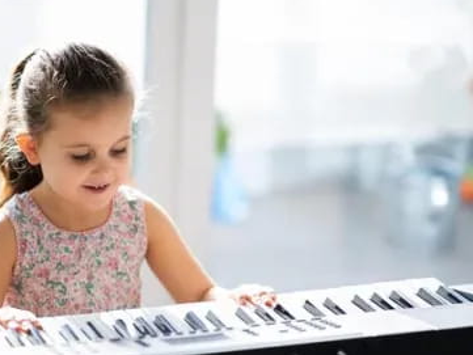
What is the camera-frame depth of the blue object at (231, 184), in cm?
377.1
